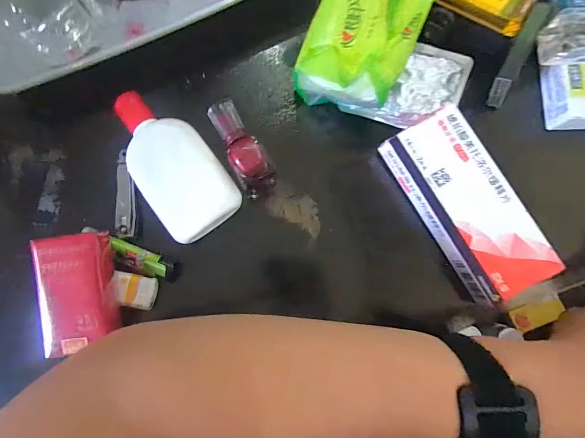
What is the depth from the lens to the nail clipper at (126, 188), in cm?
28.0
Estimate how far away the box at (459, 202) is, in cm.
24.7
